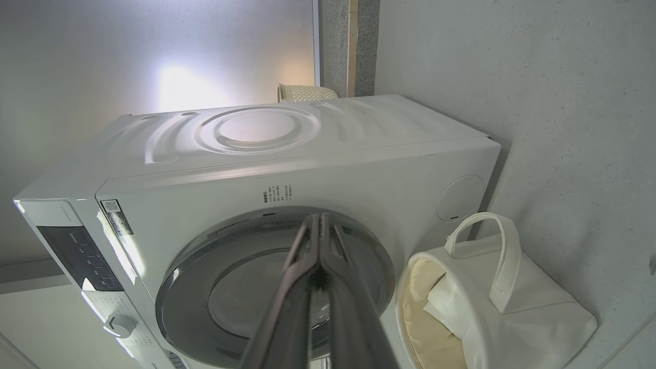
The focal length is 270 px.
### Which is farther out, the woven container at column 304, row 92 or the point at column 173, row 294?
the woven container at column 304, row 92

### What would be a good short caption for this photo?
A gripper reaches toward a white front-loading washer with a pale bag beside it.

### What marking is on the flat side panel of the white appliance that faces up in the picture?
It has a raised round ring with curved ridges on either side of it.

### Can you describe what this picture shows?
A white washing machine appears turned on its side in the view, with a dark round door, a control panel with a knob, an open cream bag next to it, and a dark gripper in front.

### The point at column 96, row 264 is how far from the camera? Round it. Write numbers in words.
sixteen inches

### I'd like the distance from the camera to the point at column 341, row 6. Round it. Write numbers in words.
forty inches

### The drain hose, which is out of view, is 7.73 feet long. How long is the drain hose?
The drain hose is 7.73 feet long.

